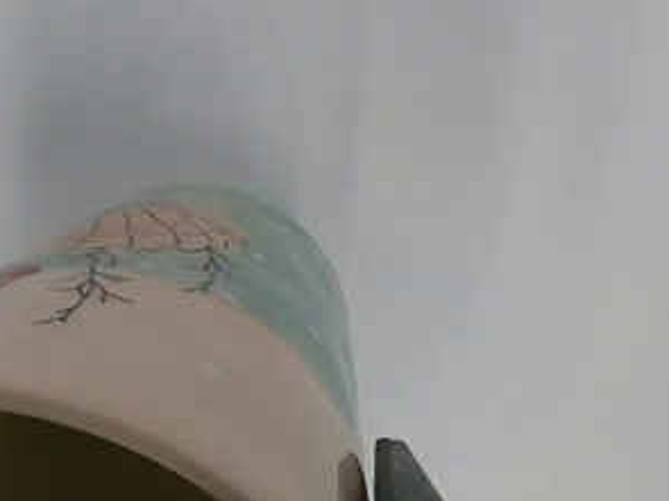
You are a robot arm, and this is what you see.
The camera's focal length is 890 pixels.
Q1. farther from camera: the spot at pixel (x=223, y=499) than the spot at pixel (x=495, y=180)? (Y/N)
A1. N

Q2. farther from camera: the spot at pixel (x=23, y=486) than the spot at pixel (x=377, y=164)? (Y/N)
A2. N

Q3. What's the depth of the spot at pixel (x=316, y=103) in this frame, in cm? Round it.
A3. 25cm

